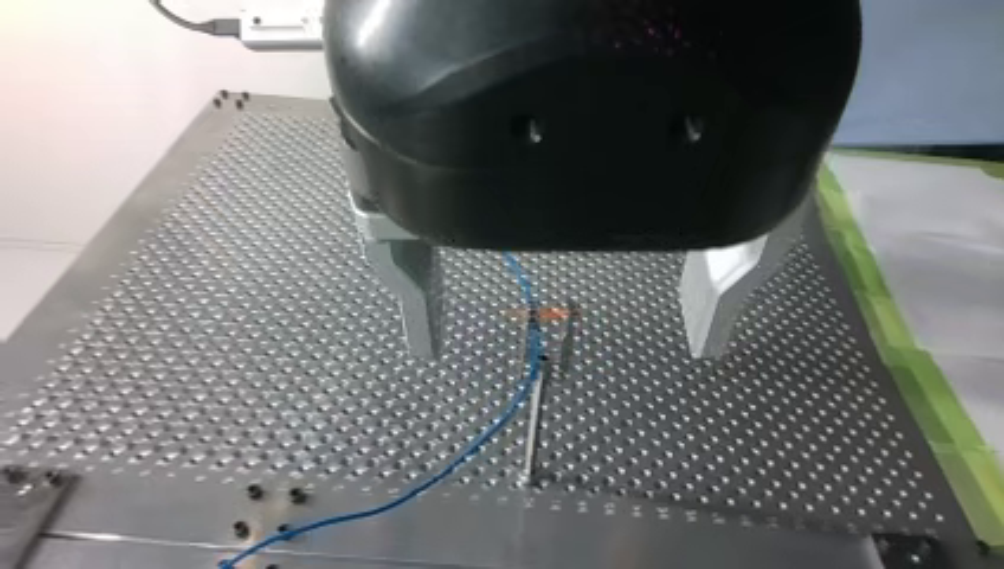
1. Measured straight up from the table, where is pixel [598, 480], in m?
It's 0.000 m up.
